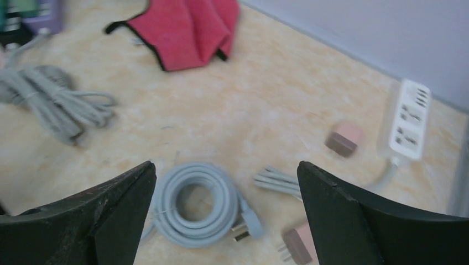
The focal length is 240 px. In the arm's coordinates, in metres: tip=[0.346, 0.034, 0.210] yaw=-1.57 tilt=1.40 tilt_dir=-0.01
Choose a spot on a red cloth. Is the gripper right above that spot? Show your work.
Red cloth: pixel (185, 28)
Going straight down, the gripper lands at: (219, 218)
Offset right in the picture ≈ -0.075 m
Offset up in the picture ≈ 0.330 m
Picture right, in the arm's axes = (cos(yaw), sin(yaw)) = (cos(-1.57), sin(-1.57)) = (0.001, -1.000)
Picture up, in the arm's axes = (-sin(yaw), cos(yaw)) = (1.000, 0.001)
Move = offset right * picture right + offset up * picture up = -0.075 * (0.001, -1.000) + 0.330 * (1.000, 0.001) = (0.330, 0.075) m
Target = tip + move = (0.346, 0.034) + (0.330, 0.075) = (0.676, 0.109) m
Distance to move = sqrt(0.330^2 + 0.075^2) = 0.338 m
Lined up (within 0.02 m)? 0.338 >= 0.02, so no
